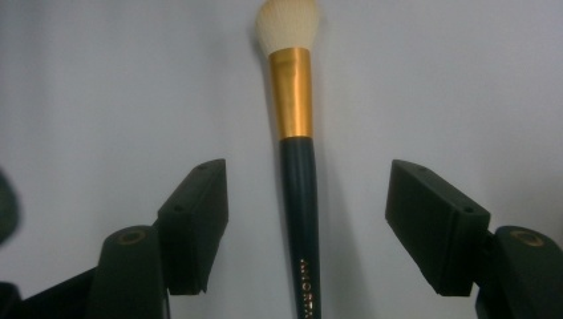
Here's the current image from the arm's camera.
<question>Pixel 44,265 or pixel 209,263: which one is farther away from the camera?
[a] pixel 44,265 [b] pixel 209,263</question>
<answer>a</answer>
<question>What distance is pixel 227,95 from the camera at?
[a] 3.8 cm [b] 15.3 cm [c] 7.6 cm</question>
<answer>b</answer>
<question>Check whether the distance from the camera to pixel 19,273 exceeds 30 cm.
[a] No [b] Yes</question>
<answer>a</answer>
